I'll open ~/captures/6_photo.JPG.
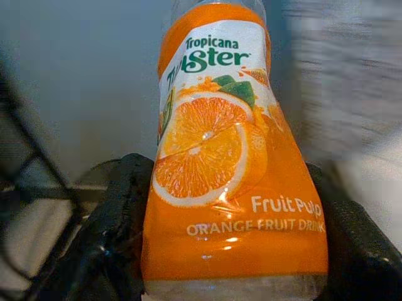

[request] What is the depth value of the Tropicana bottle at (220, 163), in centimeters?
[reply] Approximately 6.2 centimetres.
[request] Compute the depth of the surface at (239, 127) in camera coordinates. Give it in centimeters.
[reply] Approximately 6.7 centimetres.
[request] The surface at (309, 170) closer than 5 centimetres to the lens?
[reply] No.
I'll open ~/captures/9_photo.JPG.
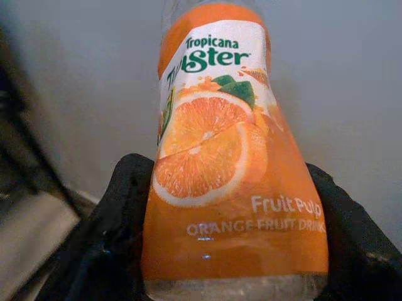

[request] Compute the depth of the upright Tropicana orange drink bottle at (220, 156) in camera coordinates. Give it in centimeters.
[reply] Approximately 6.4 centimetres.
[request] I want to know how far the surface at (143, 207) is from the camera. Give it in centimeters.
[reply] Approximately 6.8 centimetres.
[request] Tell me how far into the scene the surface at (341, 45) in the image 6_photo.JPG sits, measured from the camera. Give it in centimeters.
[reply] Approximately 22.4 centimetres.
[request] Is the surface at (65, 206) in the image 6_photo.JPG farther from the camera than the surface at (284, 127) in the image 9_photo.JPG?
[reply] Yes.
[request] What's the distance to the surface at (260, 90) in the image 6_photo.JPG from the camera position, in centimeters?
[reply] Approximately 7.6 centimetres.
